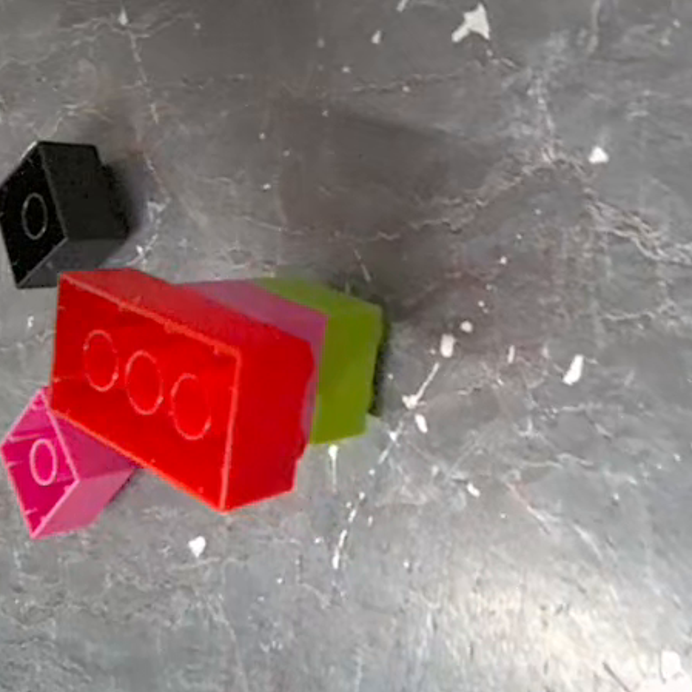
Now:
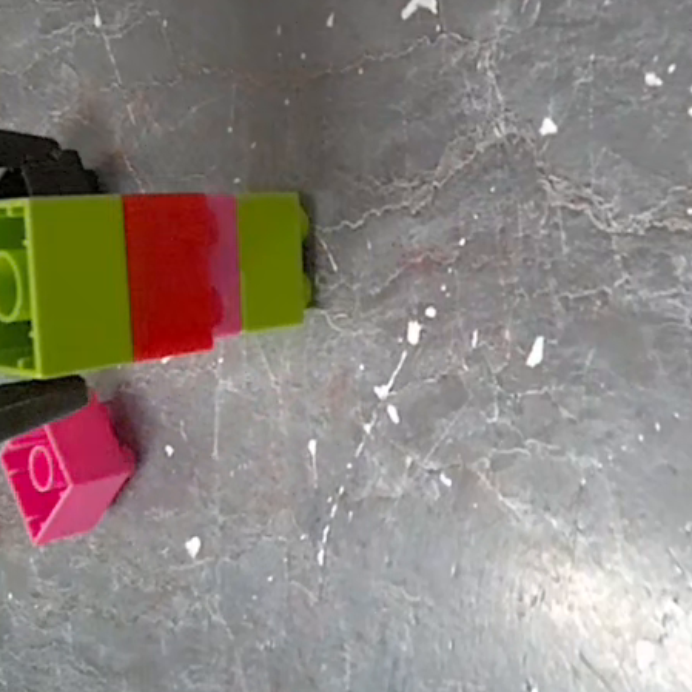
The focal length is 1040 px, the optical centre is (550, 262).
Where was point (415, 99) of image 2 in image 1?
[462, 120]
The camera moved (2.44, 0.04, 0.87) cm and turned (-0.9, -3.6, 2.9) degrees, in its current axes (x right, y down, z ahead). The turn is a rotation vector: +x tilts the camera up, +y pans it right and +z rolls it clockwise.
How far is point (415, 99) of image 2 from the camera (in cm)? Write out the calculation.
Same point in image 1: (462, 120)
Lens distortion: small, but non-square pixels can throw off triangulation
Estimated depth ≈ 24.4 cm
